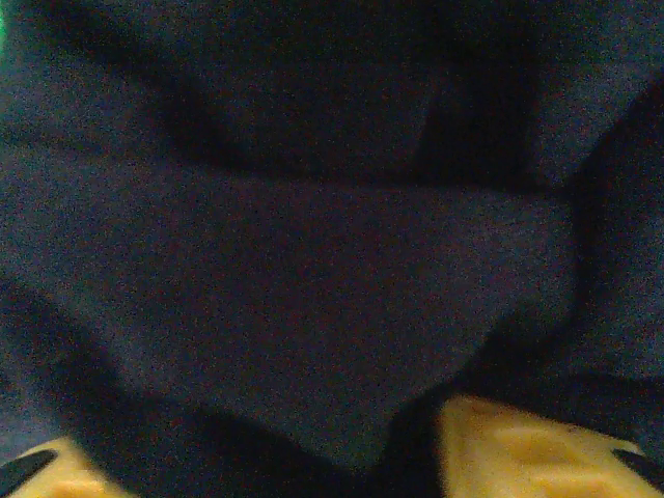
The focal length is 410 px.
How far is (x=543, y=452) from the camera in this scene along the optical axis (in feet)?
0.219

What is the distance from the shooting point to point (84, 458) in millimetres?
62

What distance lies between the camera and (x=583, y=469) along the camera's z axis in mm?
59

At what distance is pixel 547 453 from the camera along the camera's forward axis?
66mm

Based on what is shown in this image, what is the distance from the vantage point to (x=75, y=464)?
61mm

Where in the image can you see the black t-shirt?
(311,259)
